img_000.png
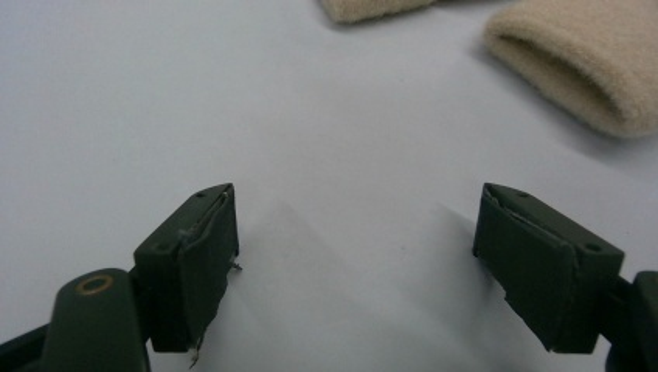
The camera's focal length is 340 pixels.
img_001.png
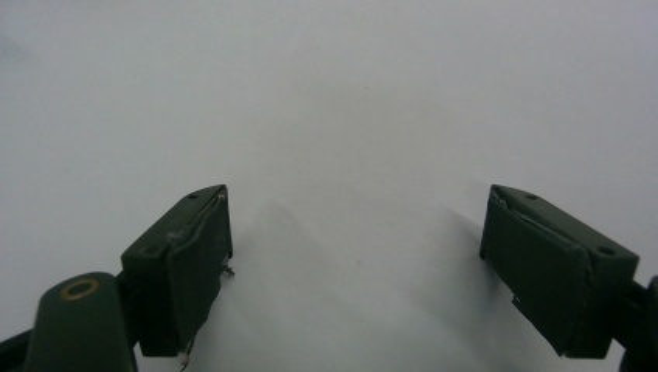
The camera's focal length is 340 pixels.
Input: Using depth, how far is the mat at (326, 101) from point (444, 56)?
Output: Approx. 0.06 m
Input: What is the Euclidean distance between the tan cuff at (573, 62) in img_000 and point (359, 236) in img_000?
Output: Approx. 0.10 m
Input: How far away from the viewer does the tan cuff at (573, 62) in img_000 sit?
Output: Approx. 0.12 m
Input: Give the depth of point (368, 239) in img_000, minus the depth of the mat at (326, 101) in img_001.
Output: -0.03 m
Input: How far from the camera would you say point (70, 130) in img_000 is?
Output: Approx. 0.13 m
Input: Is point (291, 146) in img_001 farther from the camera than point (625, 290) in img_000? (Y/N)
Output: Y
